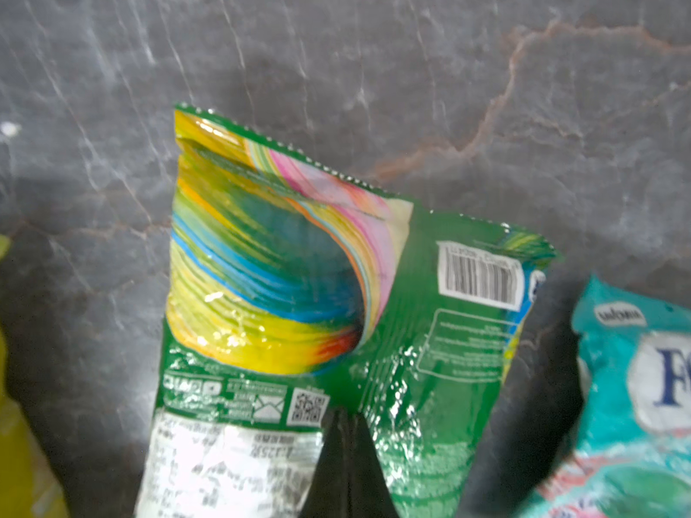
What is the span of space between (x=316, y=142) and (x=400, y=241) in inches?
1.89

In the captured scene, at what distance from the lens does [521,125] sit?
0.117 meters

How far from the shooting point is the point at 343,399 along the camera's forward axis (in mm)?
83

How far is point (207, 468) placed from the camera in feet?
0.255

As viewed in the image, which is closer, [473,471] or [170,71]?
[170,71]

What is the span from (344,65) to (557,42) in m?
0.086

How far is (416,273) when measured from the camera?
83 mm

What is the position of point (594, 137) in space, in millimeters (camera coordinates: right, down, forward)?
(108, -50, 124)

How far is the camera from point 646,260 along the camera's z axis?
143 mm

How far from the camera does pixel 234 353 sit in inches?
2.96

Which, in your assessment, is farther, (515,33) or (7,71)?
(515,33)

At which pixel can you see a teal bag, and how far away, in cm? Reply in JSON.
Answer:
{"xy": [663, 404], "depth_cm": 10.8}

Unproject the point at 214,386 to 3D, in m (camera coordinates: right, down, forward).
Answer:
(-0.034, 0.031, 0.076)

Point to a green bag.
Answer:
(313, 268)

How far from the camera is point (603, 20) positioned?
0.114 metres

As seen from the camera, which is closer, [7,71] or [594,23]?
[7,71]

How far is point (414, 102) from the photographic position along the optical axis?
0.107 meters

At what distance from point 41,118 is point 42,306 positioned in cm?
5.6

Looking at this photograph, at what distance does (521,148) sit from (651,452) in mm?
130
